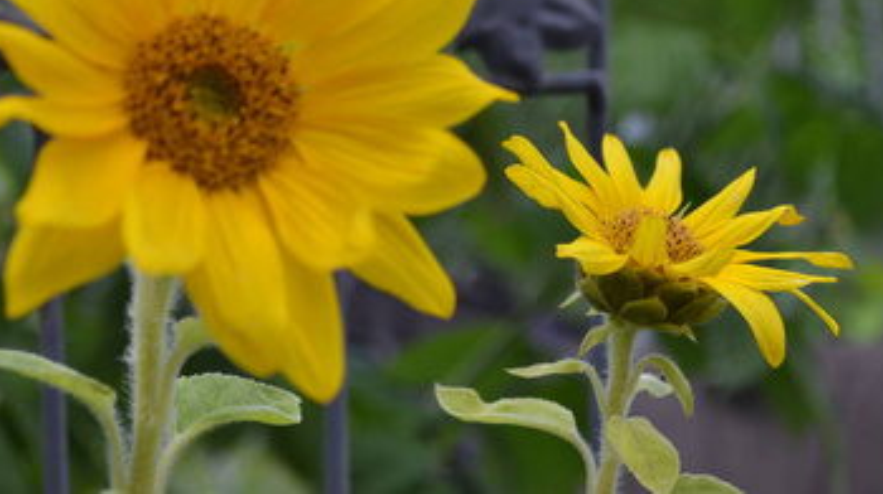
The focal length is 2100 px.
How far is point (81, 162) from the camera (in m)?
0.47
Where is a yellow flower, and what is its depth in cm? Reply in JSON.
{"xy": [238, 97], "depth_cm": 51.0}
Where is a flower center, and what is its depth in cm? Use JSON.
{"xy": [210, 99], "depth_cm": 51.6}
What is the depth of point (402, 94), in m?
0.51
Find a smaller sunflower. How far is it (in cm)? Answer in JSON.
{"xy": [669, 243], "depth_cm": 57.3}
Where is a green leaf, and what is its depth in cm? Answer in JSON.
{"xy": [39, 374], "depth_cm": 51.0}
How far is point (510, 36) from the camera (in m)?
0.83
